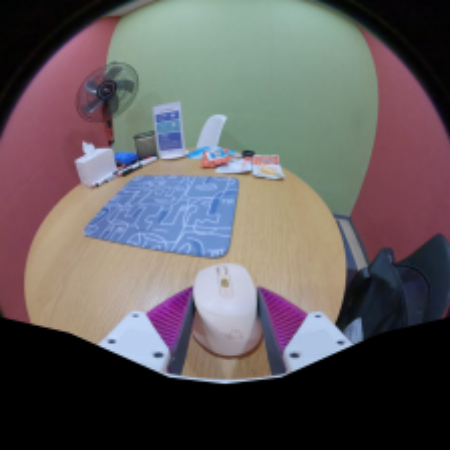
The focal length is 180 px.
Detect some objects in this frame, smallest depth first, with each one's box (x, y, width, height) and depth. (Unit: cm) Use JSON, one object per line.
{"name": "blue mouse pad", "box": [84, 175, 155, 82], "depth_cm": 31.2}
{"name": "white tissue box", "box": [74, 149, 43, 38], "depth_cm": 40.9}
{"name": "white sign stand", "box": [153, 102, 36, 57], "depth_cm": 47.6}
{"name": "snack packet", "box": [215, 159, 36, 14], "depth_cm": 48.1}
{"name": "snack packet", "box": [201, 147, 28, 22], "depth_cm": 48.3}
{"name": "snack packet", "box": [253, 155, 30, 24], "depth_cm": 49.2}
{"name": "blue object", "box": [115, 153, 24, 12], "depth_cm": 50.7}
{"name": "white chair", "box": [197, 115, 30, 34], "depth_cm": 93.3}

